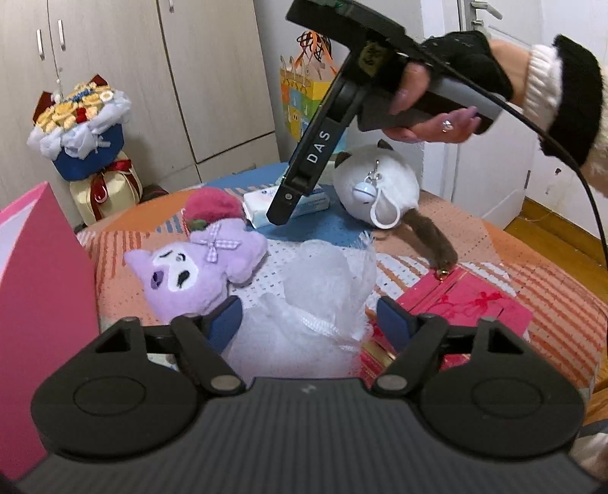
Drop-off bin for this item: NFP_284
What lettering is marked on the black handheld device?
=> The black device is marked with the letters DAS.
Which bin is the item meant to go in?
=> The item is meant to go in bin NFP_284.
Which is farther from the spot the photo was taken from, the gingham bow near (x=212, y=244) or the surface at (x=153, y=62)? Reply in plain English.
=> For the gingham bow near (x=212, y=244) versus the surface at (x=153, y=62), the deeper object is the surface at (x=153, y=62).
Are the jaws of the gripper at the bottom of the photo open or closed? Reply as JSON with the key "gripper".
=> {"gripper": "open"}
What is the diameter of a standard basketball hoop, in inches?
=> 18 inches
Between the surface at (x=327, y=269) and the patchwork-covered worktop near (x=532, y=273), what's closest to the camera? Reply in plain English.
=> The surface at (x=327, y=269) and the patchwork-covered worktop near (x=532, y=273) differ in depth, and the closer of them is the surface at (x=327, y=269).
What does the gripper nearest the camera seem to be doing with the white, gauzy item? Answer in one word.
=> Grasping
